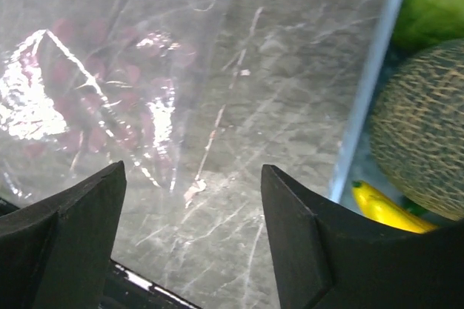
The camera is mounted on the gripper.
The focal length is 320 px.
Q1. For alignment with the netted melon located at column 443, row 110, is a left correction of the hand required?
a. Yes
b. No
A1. b

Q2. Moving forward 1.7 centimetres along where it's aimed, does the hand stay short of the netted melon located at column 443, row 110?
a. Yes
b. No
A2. a

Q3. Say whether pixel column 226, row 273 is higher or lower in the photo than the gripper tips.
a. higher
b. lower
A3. b

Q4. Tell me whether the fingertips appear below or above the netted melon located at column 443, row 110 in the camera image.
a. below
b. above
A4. a

